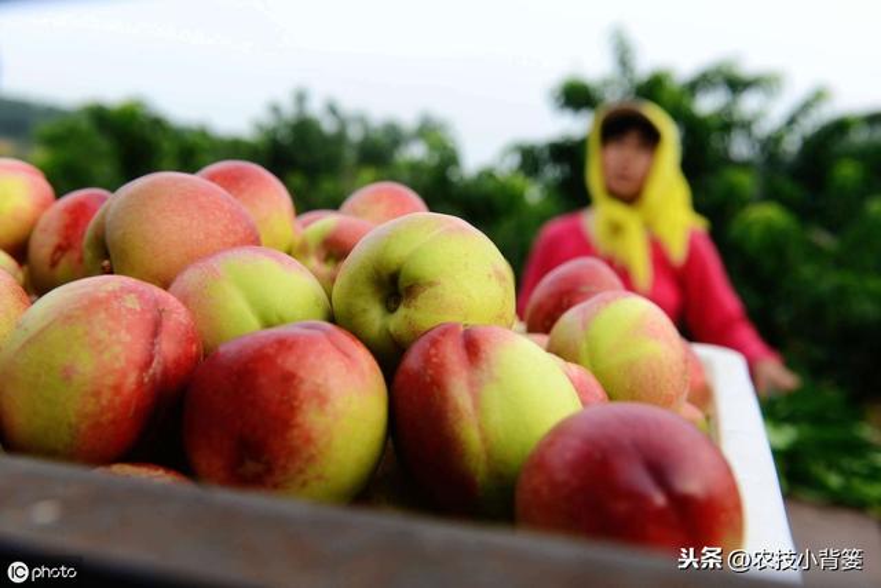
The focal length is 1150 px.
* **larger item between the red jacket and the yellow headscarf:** the red jacket
